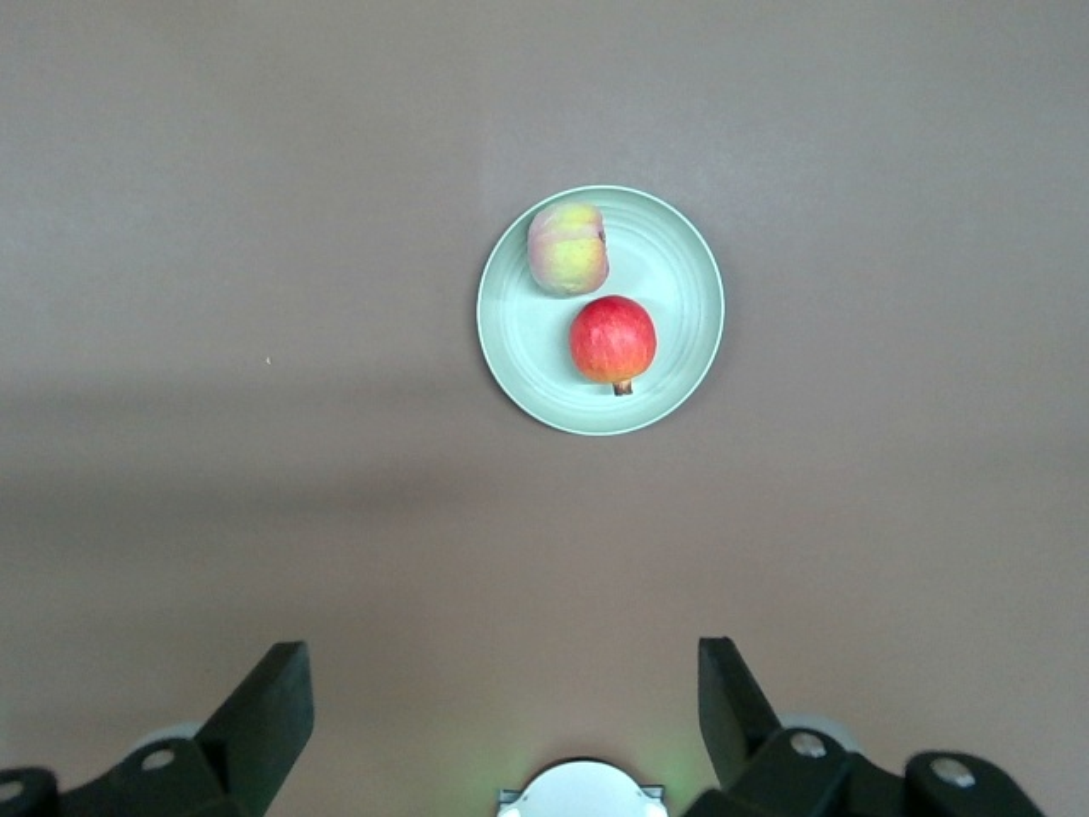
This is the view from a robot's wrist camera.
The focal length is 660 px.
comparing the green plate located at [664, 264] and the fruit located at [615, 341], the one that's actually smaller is the fruit.
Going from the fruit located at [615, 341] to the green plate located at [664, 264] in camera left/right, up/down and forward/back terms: 0.050m to the right, 0.075m up and 0.049m forward.
